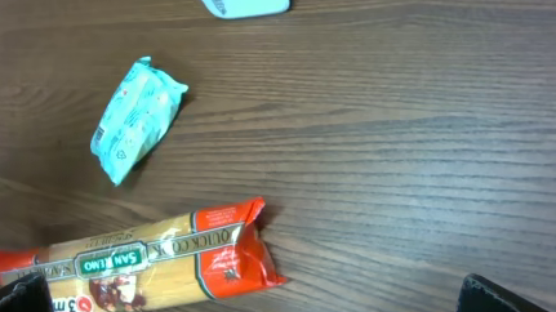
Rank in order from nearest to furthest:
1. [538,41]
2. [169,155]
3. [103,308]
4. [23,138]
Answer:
[538,41] < [103,308] < [169,155] < [23,138]

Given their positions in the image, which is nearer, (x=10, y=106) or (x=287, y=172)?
(x=287, y=172)

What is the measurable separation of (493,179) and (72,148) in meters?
0.44

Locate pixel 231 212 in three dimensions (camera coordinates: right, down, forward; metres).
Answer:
(-0.040, 0.047, 0.353)

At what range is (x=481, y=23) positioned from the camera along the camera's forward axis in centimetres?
35.6

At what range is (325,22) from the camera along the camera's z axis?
1.328 ft

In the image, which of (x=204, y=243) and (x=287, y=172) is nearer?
(x=204, y=243)

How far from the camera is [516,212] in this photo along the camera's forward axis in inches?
12.60

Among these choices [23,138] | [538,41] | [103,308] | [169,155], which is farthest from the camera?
[23,138]

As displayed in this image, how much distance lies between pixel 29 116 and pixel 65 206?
145 mm

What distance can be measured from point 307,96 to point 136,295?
0.24 meters

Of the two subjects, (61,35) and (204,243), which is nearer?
(204,243)

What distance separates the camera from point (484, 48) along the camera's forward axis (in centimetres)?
35.1

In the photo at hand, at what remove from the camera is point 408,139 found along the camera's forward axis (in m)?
0.36

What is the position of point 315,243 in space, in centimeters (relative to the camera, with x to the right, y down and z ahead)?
(3.1, 7.5, 36.5)

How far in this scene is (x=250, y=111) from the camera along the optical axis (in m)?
0.41

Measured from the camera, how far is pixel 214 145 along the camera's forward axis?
0.42 m

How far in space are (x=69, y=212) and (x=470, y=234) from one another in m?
0.41

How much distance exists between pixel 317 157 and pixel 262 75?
103 millimetres

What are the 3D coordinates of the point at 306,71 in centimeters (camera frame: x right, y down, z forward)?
(2.6, -8.1, 40.1)

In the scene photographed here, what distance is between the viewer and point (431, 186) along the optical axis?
0.34 m

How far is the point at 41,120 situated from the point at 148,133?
0.618 feet

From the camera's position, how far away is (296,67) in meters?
0.41
